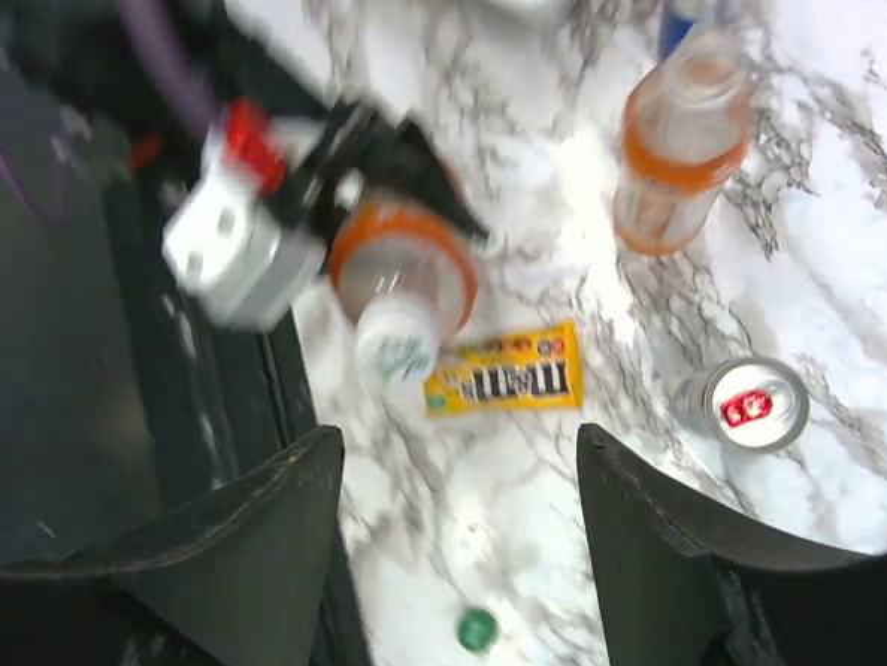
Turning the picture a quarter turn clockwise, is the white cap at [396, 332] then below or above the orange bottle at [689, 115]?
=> Above.
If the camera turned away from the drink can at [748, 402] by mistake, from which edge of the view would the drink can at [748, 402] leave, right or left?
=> Right.
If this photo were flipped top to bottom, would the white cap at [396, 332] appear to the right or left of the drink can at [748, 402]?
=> Left.
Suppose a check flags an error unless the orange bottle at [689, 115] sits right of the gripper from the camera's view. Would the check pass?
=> Yes.
